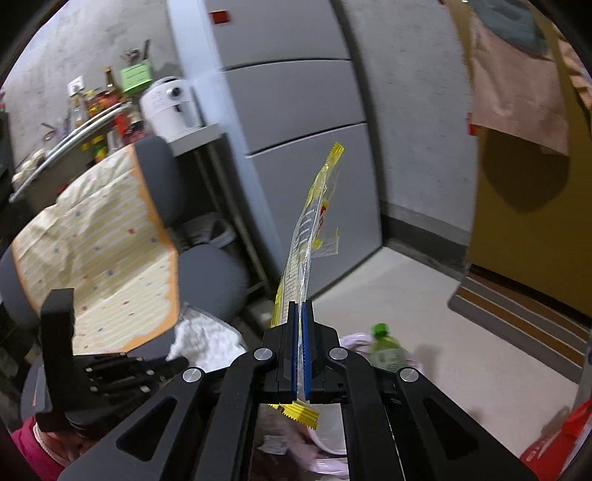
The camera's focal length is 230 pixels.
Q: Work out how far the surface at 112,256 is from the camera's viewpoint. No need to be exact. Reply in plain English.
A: 469 mm from the camera.
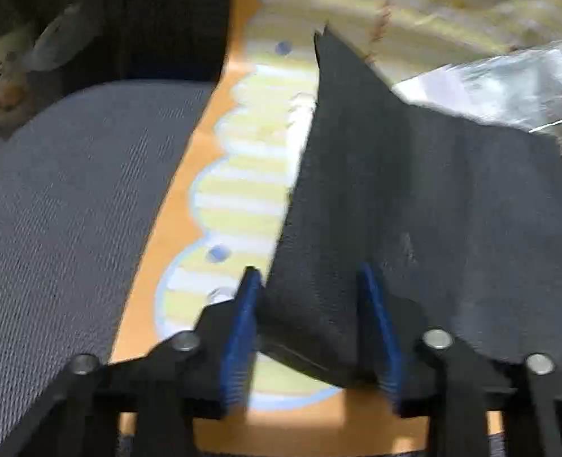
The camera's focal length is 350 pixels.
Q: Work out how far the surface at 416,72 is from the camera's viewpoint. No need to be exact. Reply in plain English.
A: 322 mm from the camera.
